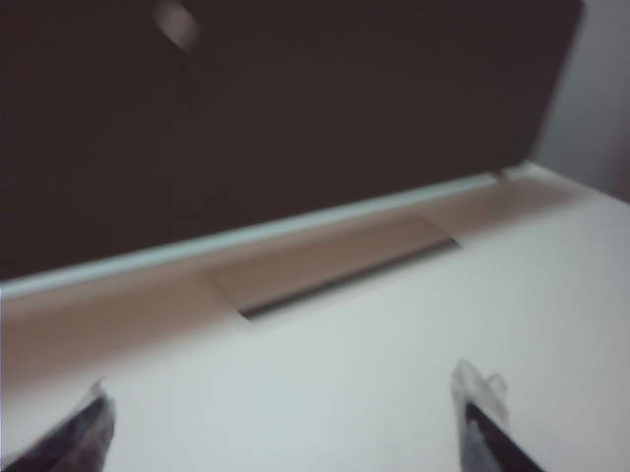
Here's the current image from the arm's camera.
Prompt: What is the distance between the camera and the spot at pixel (x=322, y=310)?
Response: 50.5 centimetres

Prompt: Say the depth of the spot at pixel (x=253, y=165).
Response: 52.2 centimetres

Prompt: Report the depth value at the spot at pixel (x=243, y=211).
Response: 54.7 centimetres

